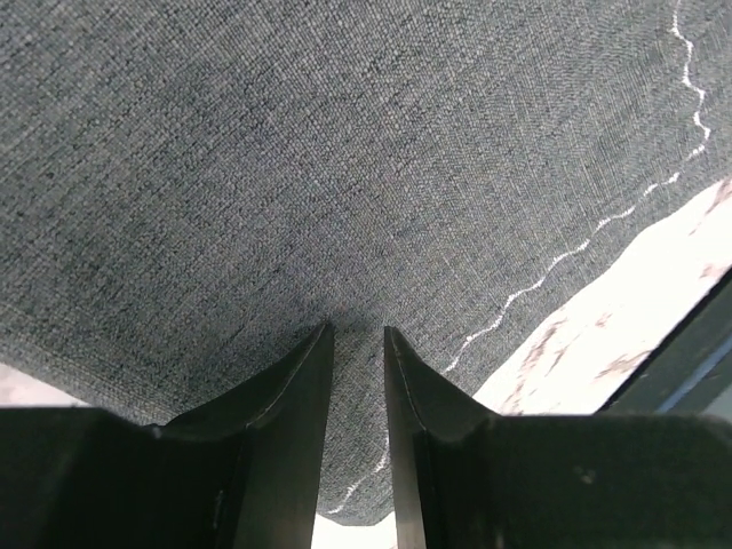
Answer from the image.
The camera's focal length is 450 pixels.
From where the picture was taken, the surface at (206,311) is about 13 cm away.
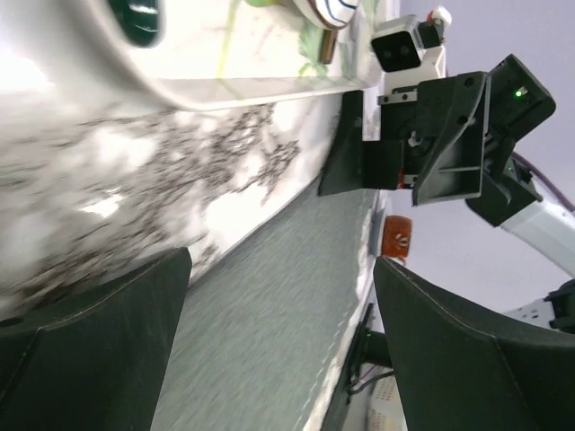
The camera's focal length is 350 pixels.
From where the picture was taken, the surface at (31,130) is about 9 cm away.
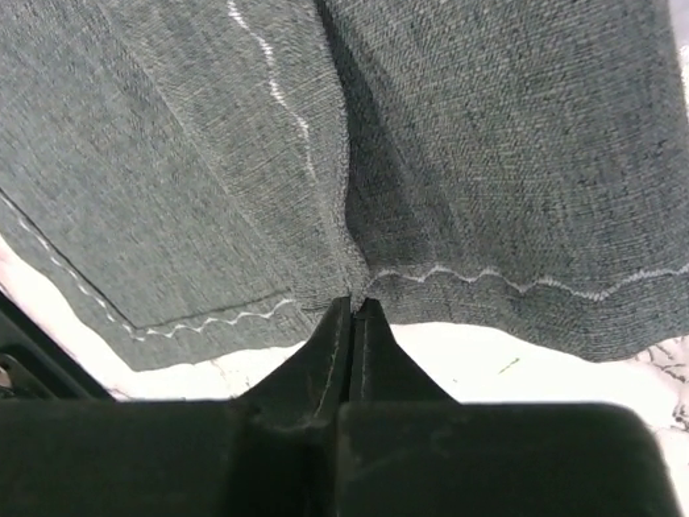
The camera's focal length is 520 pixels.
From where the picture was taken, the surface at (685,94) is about 11 cm away.
